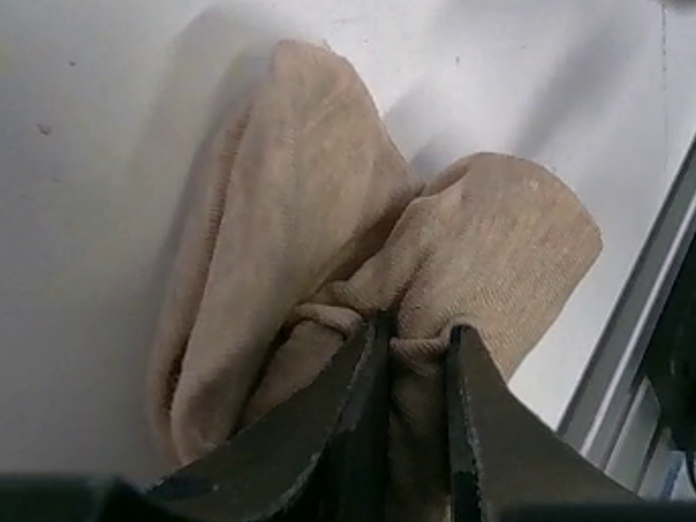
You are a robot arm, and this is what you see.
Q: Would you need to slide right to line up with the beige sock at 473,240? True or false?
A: true
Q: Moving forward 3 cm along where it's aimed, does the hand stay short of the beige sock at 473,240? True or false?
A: false
